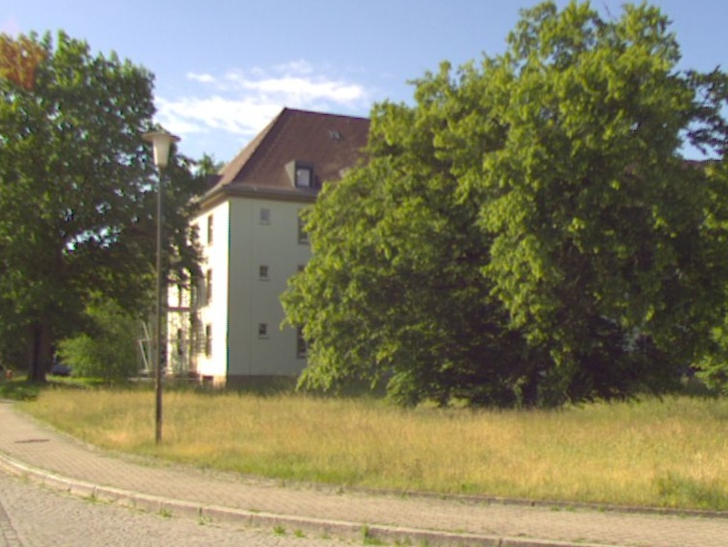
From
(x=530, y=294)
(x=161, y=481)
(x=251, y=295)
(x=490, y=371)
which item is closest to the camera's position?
(x=161, y=481)

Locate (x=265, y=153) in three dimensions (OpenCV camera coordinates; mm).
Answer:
(-6502, -7671, 67042)

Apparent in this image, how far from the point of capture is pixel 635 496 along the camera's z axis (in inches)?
403

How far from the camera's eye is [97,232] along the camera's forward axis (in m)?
51.6

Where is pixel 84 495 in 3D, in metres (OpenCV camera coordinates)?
(-3.66, 2.83, 13.07)

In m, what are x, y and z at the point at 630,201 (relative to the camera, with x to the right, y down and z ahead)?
(6.55, -1.70, 24.37)

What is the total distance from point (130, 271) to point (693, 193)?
32026 mm

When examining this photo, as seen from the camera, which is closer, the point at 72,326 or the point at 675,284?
the point at 675,284

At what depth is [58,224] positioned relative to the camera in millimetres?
48251

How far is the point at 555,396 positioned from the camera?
28.3 m

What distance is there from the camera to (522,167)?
79.2ft

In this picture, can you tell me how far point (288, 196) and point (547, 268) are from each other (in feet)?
134

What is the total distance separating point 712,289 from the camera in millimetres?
26021

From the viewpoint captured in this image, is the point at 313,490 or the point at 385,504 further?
the point at 313,490

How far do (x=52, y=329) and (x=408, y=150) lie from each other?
2814 centimetres

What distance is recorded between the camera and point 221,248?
6224cm

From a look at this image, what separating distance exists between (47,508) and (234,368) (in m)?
48.9

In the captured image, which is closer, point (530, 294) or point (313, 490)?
point (313, 490)

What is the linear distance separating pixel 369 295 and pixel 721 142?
14697 mm

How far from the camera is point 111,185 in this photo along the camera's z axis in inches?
2063

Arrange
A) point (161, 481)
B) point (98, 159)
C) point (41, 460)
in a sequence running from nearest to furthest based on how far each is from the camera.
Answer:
point (161, 481) < point (41, 460) < point (98, 159)

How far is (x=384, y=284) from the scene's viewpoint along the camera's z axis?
27927 mm

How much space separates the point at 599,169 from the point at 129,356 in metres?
48.2
